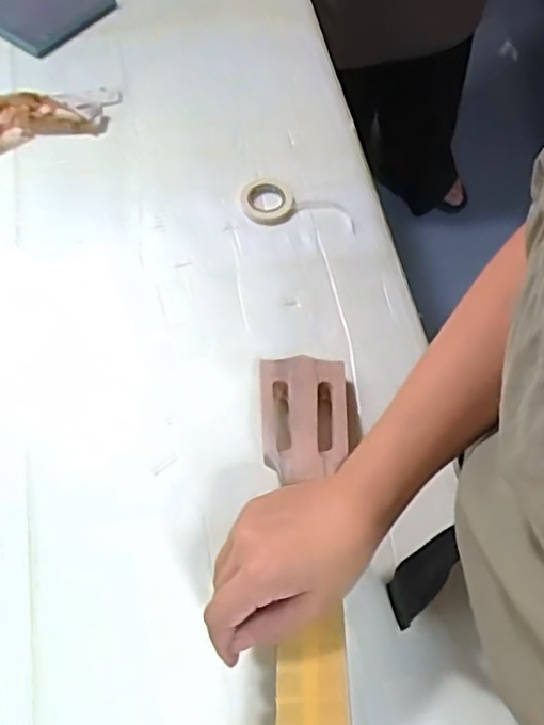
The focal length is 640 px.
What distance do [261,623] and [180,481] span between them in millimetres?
150

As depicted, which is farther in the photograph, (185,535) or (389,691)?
(185,535)

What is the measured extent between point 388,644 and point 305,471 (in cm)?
12.7

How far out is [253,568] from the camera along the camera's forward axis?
335 millimetres

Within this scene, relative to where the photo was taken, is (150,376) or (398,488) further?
(150,376)

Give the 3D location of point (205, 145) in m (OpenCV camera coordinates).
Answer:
(-0.064, -0.209, 0.636)

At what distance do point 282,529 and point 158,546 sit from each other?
0.459 feet

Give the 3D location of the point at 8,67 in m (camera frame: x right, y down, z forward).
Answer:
(-0.278, -0.309, 0.702)

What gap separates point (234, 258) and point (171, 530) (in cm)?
24.4

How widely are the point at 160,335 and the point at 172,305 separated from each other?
1.16 inches

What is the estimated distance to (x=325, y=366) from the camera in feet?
1.638

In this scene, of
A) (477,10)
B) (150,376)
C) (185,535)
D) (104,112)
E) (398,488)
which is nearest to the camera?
(398,488)

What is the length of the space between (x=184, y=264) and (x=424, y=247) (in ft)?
3.397

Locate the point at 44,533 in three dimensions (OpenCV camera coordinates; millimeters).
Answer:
(-168, 126, 468)

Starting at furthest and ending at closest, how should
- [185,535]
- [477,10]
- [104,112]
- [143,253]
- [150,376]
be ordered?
[477,10]
[104,112]
[143,253]
[150,376]
[185,535]

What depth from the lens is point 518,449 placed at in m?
0.196

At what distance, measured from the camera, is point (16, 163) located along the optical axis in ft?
2.023

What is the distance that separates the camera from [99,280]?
1.827ft

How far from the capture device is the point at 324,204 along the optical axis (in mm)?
598

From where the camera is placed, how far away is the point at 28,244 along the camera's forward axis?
1.927 ft

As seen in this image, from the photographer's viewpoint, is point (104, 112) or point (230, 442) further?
point (104, 112)

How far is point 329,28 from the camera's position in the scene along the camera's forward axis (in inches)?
38.52

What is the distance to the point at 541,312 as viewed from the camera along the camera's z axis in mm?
192
